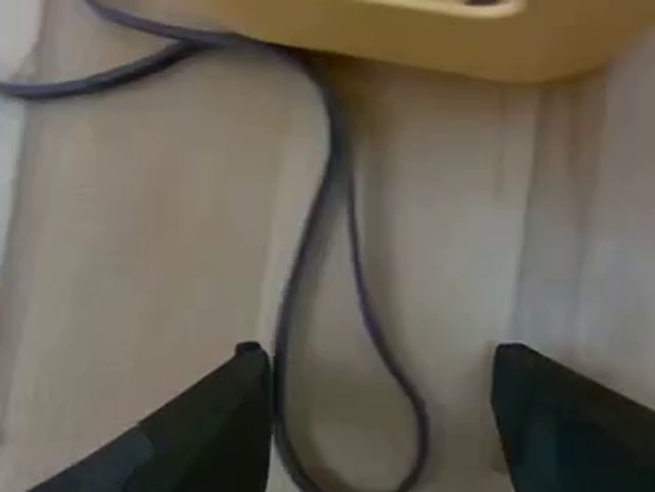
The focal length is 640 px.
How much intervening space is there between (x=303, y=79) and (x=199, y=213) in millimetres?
31

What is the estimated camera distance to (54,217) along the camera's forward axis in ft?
0.39

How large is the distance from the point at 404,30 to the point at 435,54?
0.035 ft

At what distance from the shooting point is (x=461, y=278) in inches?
4.41

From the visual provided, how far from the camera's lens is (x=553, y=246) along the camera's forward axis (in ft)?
0.36

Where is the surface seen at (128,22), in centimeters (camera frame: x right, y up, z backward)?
(-3.8, 4.3, -12.2)

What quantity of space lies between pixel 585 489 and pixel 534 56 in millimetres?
59

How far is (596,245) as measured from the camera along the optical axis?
0.363 feet

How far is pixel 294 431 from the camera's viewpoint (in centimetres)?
11.2

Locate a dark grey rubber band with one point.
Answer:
(353, 325)

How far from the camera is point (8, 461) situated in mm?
116

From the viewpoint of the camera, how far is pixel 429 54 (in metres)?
0.10

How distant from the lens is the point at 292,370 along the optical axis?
0.370ft

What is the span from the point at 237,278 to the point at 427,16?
5.7cm

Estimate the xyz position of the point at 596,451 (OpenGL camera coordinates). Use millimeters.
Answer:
(31, -24, -73)
